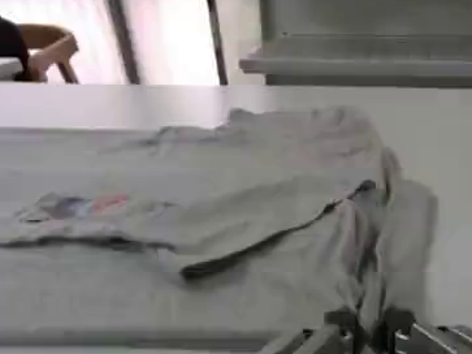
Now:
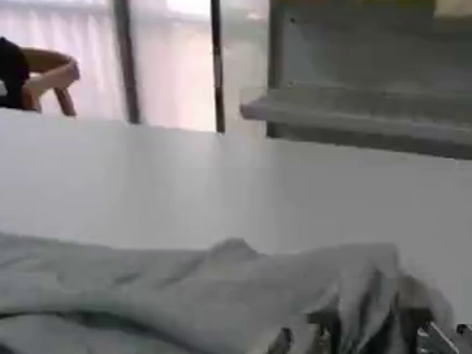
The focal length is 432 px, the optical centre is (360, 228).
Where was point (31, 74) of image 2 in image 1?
[32, 51]
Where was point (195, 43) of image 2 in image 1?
[184, 3]
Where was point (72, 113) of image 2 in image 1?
[75, 81]
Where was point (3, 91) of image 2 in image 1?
[19, 68]
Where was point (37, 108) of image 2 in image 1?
[43, 79]
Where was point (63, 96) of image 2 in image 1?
[65, 67]
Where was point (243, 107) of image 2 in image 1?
[242, 61]
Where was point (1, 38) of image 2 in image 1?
out of view
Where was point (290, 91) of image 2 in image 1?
[285, 42]
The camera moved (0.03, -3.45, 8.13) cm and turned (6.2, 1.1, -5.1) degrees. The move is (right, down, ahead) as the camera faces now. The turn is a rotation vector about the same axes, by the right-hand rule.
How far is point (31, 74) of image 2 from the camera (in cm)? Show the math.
Same point in image 1: (32, 51)
Lens distortion: too large to triangulate
Depth: about 169.1 cm
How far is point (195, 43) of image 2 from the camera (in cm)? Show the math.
Same point in image 1: (184, 3)
Lens distortion: small
Without the rotation = (184, 3) rotated by (-6.2, -1.1, 5.1) degrees = (201, 44)
Disparity in x = 201 - 195 = 6 px, too small to triangulate
Depth: about 170.4 cm
